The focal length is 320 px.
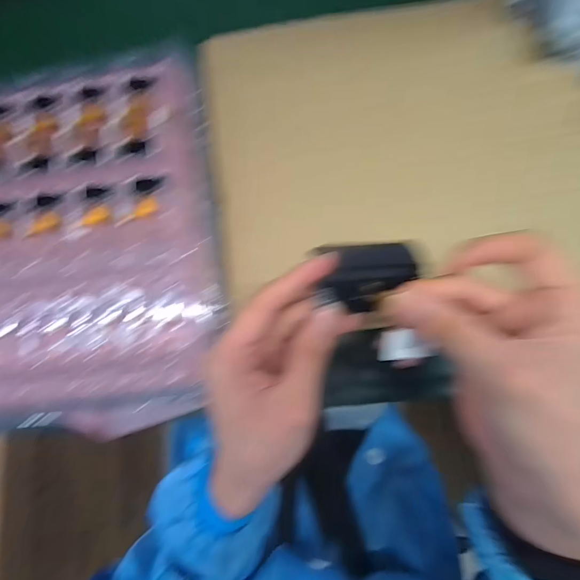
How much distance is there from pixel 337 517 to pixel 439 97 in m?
0.474

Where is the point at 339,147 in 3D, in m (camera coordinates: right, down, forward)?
(0.059, -0.169, 0.373)

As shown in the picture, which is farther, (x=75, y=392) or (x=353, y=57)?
(x=353, y=57)

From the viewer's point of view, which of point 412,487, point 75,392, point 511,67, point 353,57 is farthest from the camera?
point 412,487

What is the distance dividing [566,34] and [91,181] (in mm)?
437

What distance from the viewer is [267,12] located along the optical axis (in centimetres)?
95.1

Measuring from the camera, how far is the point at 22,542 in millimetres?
565

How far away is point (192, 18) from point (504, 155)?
3.161 ft

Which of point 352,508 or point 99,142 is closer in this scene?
point 99,142

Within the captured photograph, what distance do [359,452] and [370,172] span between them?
35.7 centimetres

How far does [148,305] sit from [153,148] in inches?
5.38

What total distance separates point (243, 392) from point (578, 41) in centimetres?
40.3

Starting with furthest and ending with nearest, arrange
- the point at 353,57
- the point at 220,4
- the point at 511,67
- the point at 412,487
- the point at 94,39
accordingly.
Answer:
the point at 220,4 > the point at 94,39 > the point at 412,487 > the point at 353,57 > the point at 511,67

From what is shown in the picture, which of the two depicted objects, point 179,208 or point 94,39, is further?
point 94,39

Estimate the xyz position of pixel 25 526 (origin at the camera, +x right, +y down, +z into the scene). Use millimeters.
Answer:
(-476, 426, 569)

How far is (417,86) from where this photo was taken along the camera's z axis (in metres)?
0.340

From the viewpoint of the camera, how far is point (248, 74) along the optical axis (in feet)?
1.049

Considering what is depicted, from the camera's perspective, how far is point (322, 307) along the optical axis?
19.2 centimetres

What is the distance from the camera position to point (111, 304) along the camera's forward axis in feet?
0.878

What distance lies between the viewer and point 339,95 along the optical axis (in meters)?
0.354

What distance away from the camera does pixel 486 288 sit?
0.183 m

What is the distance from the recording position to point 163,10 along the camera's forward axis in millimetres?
827

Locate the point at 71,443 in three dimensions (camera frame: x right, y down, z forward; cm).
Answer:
(-44.8, 31.4, 64.8)
